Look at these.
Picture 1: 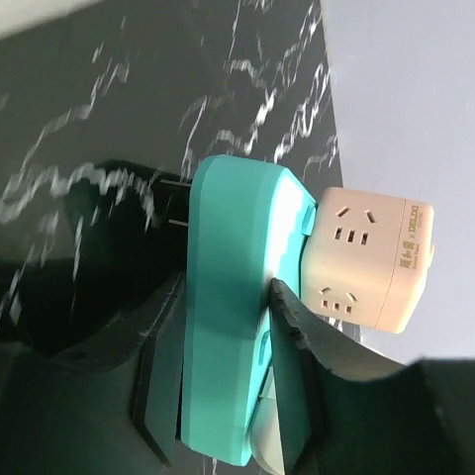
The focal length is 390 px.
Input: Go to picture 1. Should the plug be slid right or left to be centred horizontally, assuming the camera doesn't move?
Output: left
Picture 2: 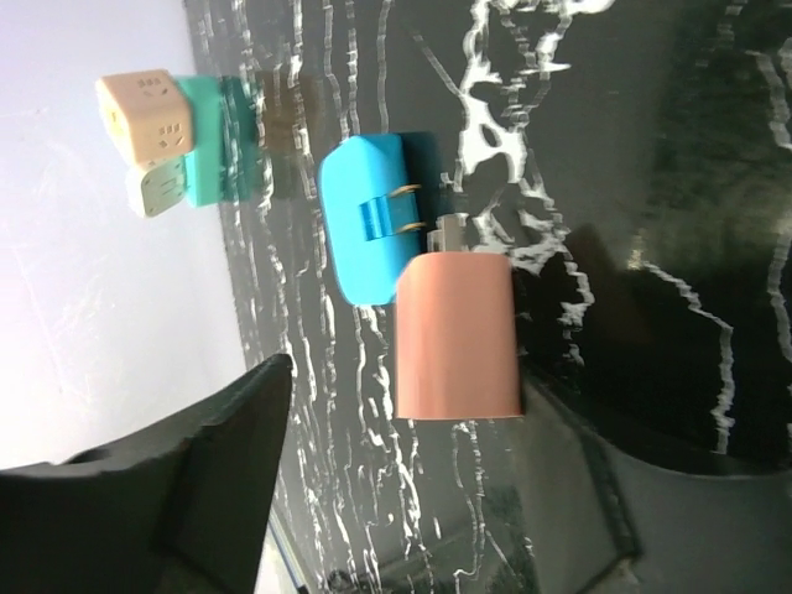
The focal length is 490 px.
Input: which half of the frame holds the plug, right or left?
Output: left
